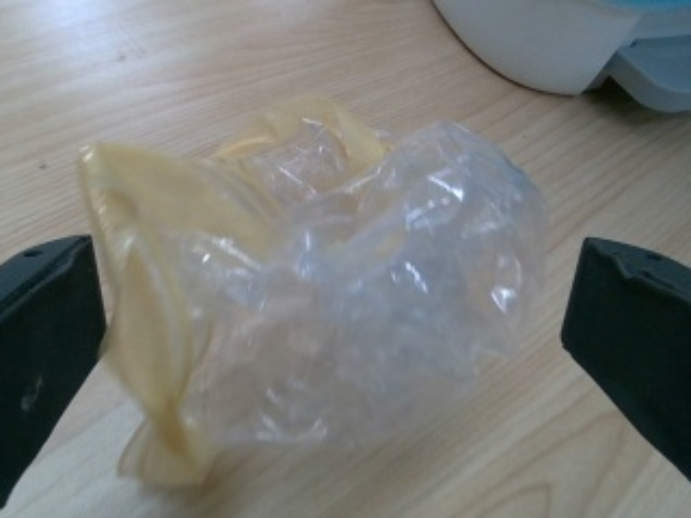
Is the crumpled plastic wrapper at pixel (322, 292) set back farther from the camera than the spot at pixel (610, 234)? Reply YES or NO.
NO
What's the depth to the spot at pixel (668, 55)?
0.230 metres
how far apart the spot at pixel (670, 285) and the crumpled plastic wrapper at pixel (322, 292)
0.091 metres
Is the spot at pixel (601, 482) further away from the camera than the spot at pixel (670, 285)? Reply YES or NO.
YES
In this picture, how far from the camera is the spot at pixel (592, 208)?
0.212 metres
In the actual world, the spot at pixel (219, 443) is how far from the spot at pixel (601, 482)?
0.117 metres
